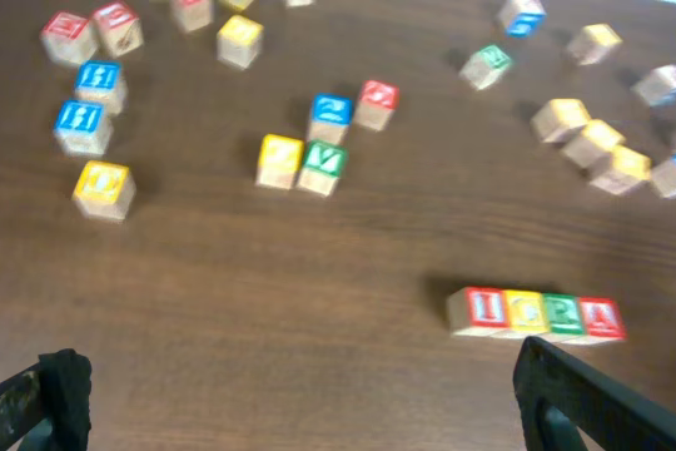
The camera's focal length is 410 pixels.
Which side of the image would the block @ (68, 36) move toward on its way to the small cube @ (379, 95), the left or the right?
(A) right
(B) left
Answer: A
Does the small cube @ (379, 95) measure under 0.01 metres across?
(A) No
(B) Yes
Answer: A
